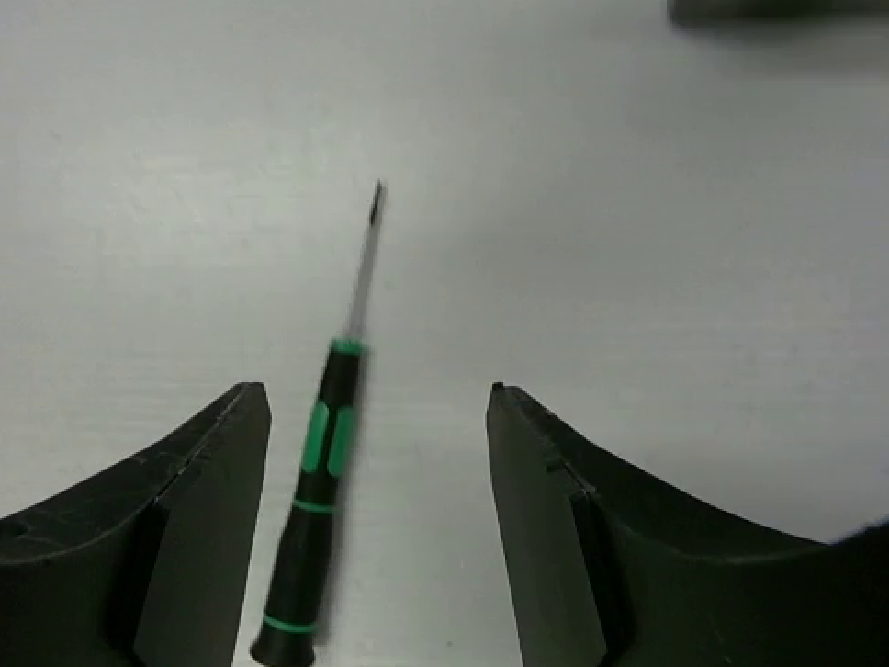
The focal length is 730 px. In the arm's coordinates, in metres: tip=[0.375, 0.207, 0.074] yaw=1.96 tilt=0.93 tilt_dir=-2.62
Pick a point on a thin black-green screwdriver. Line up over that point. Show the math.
Thin black-green screwdriver: pixel (283, 647)
Going straight down, the gripper lands at: (421, 383)
Error right in the image ≈ -0.040 m
Error up in the image ≈ -0.076 m
Image right, in the arm's axes = (cos(yaw), sin(yaw)) = (cos(1.96), sin(1.96)) = (-0.379, 0.925)
Image up, in the arm's axes = (-sin(yaw), cos(yaw)) = (-0.925, -0.379)
Move = error right * image right + error up * image up = -0.040 * (-0.379, 0.925) + (-0.076) * (-0.925, -0.379) = (0.085, -0.008) m
Target = tip + move = (0.375, 0.207) + (0.085, -0.008) = (0.460, 0.199) m
Distance to move = sqrt(0.085^2 + (-0.008)^2) = 0.085 m
Lined up already (within 0.02 m)? 0.085 >= 0.02, so no
